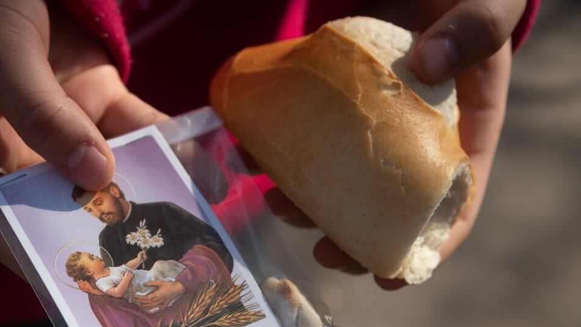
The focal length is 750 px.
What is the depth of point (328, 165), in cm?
25.4
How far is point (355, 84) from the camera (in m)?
0.25
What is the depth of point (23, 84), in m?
0.25
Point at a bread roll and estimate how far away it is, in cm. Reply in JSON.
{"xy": [353, 140], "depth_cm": 24.9}
